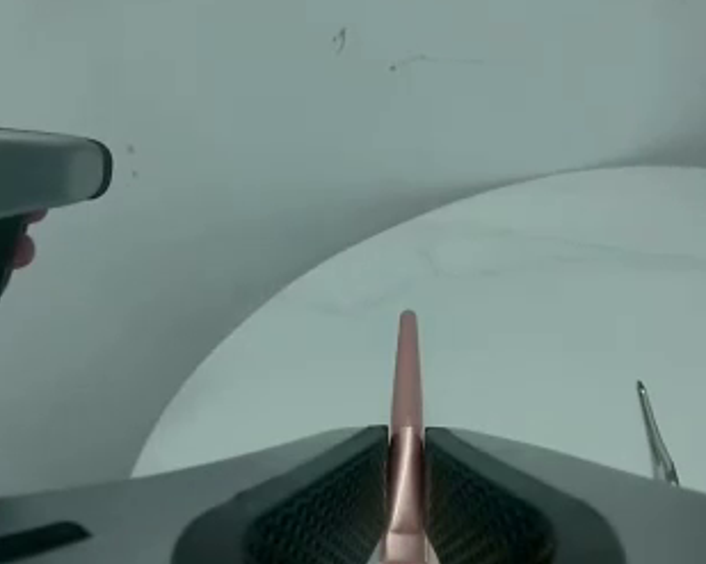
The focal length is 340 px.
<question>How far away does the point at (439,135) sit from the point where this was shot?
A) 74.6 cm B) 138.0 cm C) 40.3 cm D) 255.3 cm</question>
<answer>C</answer>
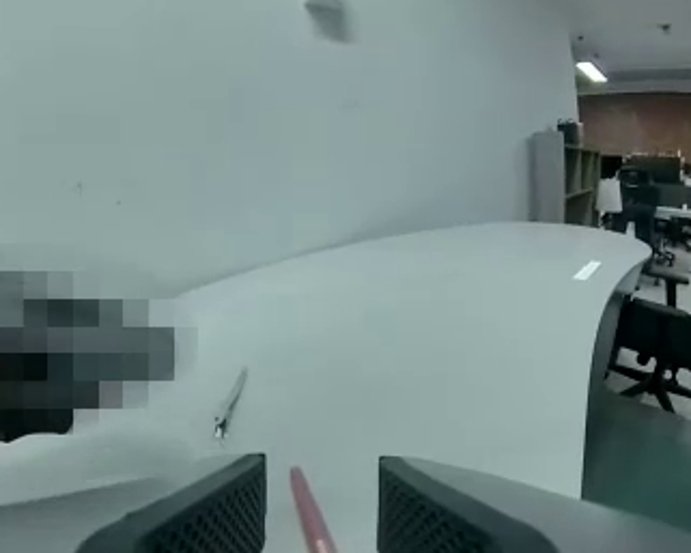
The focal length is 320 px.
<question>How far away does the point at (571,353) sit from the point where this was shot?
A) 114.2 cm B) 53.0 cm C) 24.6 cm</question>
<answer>C</answer>
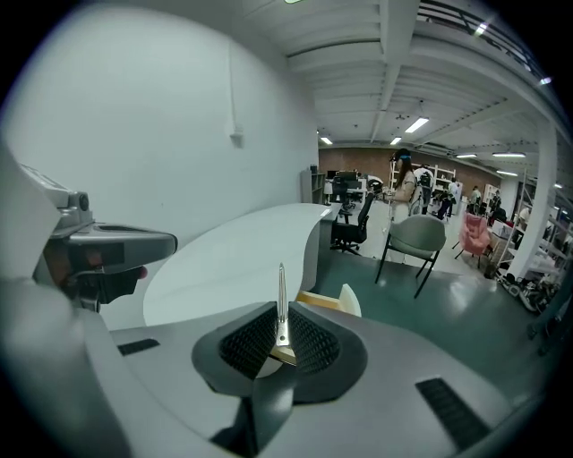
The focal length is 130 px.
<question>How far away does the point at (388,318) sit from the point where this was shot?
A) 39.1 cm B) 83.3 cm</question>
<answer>B</answer>
